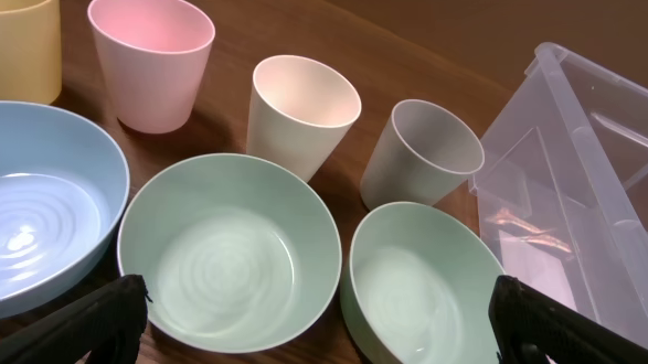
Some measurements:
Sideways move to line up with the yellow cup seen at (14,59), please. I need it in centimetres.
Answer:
Left 18.6 cm
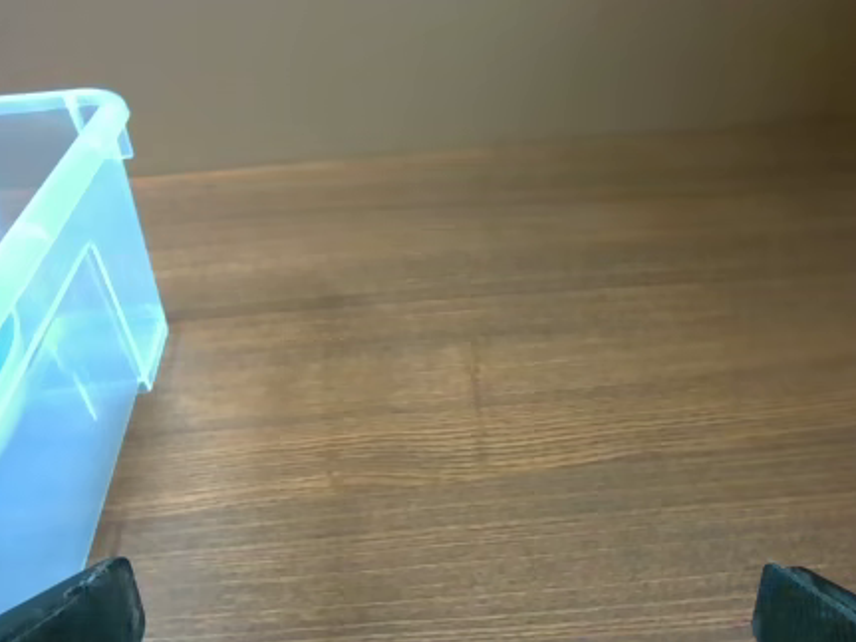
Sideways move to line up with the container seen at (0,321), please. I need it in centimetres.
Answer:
Left 14.9 cm
